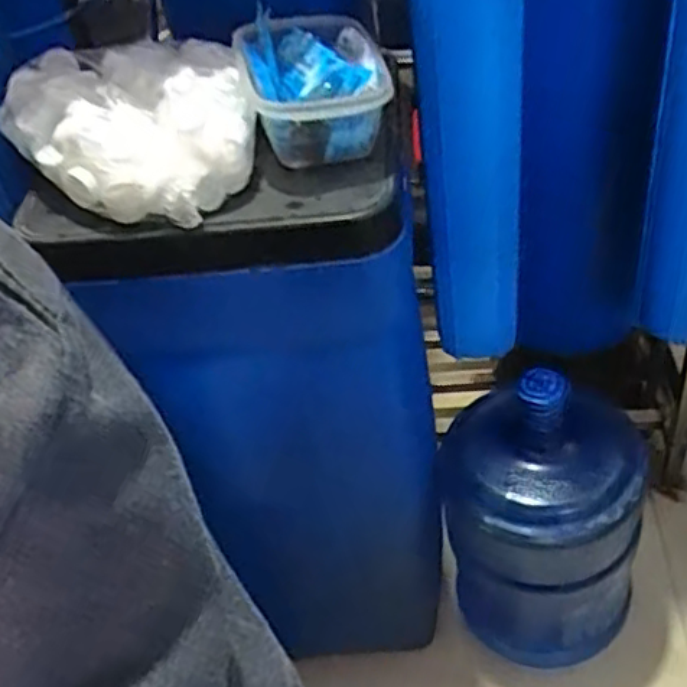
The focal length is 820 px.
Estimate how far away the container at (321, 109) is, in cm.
72.2
